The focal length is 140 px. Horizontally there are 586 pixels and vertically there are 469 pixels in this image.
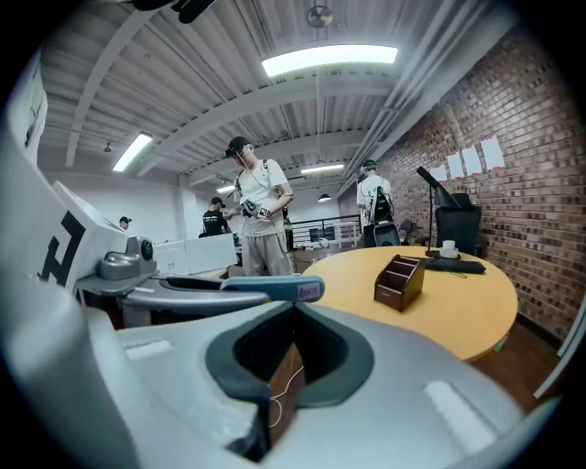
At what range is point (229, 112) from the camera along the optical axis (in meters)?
1.513

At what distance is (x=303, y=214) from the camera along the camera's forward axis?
4876 millimetres

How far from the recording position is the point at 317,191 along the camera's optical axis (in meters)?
4.722

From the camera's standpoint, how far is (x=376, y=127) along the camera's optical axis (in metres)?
2.034

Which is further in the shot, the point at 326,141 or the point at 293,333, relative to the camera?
the point at 326,141

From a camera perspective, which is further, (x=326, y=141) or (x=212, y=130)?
(x=326, y=141)

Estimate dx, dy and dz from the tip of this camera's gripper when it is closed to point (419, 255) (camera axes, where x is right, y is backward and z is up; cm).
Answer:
(76.5, -55.7, -8.0)

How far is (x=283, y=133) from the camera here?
2636mm

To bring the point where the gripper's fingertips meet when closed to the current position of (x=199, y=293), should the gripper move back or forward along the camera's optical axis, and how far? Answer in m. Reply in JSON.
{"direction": "back", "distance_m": 0.027}

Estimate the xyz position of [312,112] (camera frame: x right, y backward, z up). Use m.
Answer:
(0.332, -2.038, 2.203)

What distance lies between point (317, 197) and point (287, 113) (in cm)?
302.3

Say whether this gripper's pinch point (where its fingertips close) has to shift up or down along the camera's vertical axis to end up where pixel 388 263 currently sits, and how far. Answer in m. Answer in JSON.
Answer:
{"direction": "down", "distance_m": 0.049}

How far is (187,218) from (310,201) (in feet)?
13.220

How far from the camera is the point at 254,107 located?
4.861 ft

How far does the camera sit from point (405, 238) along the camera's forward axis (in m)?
2.133

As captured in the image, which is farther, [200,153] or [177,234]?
[177,234]

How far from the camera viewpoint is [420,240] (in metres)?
1.112

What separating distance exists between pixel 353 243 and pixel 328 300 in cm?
415.0

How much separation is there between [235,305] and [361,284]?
0.555 metres

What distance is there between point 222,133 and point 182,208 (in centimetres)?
249.6

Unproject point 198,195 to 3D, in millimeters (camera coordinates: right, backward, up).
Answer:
(-3130, -3896, 1222)

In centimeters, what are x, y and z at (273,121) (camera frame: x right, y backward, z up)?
(-40.2, -219.8, 212.6)

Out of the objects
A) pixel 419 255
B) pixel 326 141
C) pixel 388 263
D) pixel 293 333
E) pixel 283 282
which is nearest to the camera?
pixel 293 333

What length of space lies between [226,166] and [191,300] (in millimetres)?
4020

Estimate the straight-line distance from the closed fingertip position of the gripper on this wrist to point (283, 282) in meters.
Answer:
0.016

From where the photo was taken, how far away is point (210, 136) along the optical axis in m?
2.213

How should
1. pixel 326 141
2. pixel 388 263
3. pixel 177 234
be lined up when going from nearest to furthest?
pixel 388 263
pixel 326 141
pixel 177 234
